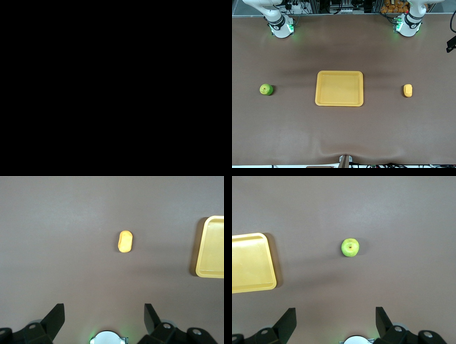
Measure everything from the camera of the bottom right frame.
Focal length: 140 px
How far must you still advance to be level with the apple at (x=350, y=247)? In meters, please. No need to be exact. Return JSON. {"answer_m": 0.39}
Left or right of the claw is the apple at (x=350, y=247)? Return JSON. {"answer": "right"}
